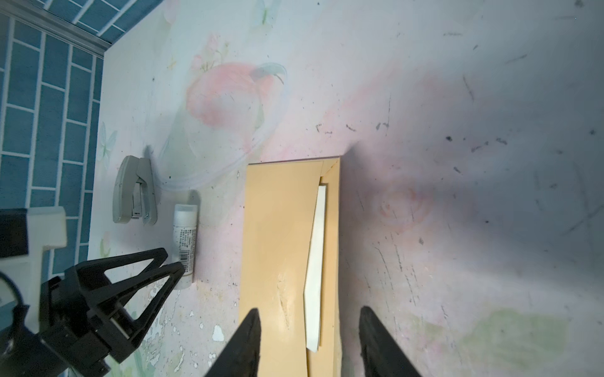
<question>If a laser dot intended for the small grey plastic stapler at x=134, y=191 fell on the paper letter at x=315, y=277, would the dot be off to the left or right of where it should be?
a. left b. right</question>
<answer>b.</answer>
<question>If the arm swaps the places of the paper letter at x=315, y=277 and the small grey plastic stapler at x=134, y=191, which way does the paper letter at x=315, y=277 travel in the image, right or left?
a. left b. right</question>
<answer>a.</answer>
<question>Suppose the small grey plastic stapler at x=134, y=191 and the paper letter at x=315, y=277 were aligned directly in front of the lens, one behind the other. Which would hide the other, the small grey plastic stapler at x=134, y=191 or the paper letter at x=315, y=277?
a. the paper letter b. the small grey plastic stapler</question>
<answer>a.</answer>
